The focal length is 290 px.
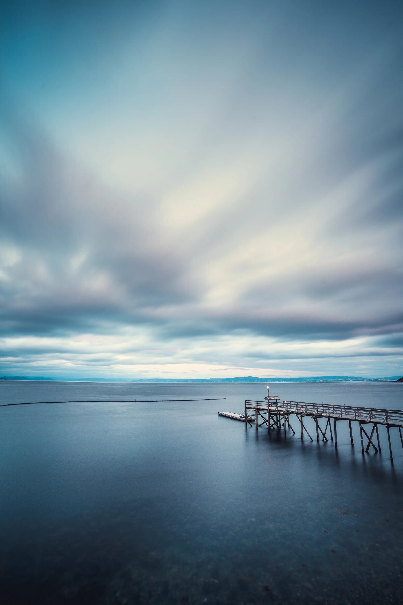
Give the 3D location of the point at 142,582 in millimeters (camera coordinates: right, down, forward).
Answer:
(-2296, 10844, 11383)

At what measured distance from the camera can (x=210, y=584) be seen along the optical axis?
1122 centimetres

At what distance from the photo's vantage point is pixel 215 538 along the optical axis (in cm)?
1445

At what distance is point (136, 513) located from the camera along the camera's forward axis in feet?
56.9

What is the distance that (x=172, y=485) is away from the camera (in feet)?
72.7

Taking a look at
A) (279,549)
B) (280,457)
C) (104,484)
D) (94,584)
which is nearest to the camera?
(94,584)

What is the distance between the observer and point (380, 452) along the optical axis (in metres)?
30.7

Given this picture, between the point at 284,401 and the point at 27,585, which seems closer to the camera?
the point at 27,585

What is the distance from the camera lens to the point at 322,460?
2814cm

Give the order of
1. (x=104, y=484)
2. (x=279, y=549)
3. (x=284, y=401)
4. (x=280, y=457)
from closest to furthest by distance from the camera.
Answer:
(x=279, y=549) → (x=104, y=484) → (x=280, y=457) → (x=284, y=401)

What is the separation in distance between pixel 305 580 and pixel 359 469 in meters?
17.0

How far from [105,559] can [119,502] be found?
256 inches

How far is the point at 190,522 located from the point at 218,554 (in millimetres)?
3461

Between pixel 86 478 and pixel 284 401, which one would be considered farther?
pixel 284 401

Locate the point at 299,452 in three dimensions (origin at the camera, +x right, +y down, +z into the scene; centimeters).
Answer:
(1070, 1633, 3200)

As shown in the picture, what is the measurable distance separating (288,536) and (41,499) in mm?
15934

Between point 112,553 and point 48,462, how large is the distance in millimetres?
19179

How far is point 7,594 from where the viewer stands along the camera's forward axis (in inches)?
429

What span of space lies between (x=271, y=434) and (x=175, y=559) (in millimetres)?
33613

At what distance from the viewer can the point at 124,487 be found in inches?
853

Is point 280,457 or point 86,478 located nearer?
point 86,478

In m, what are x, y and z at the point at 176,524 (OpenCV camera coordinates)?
(-1.38, 12.03, 15.88)

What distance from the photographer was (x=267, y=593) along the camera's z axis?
35.3 ft
